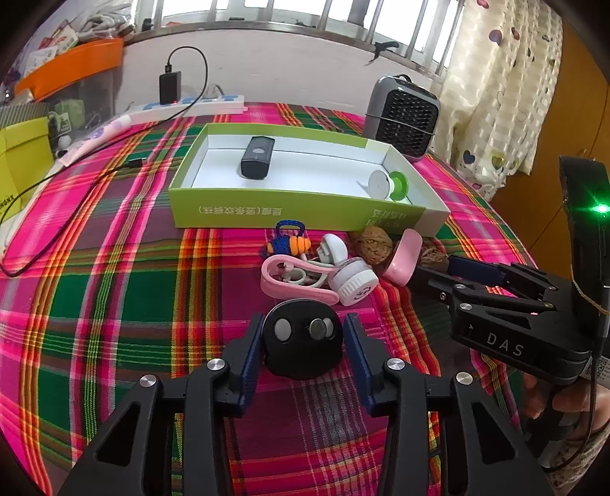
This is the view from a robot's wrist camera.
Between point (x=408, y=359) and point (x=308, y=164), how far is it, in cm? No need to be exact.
approximately 22 centimetres

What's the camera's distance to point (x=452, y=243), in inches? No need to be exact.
approximately 9 inches

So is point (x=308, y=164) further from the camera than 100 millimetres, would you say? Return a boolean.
true

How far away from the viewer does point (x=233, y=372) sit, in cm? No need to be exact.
approximately 7 centimetres

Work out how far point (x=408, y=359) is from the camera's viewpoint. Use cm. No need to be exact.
approximately 13 centimetres

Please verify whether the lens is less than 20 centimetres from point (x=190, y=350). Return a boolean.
true

